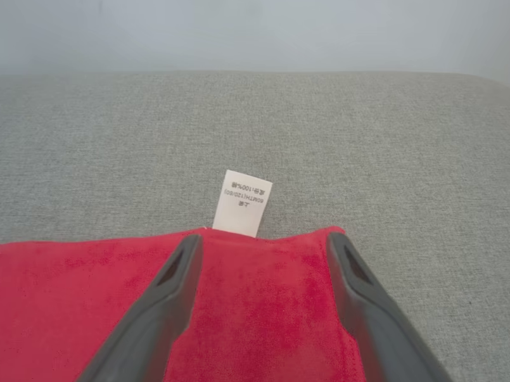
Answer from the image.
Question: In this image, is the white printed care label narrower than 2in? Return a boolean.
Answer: True

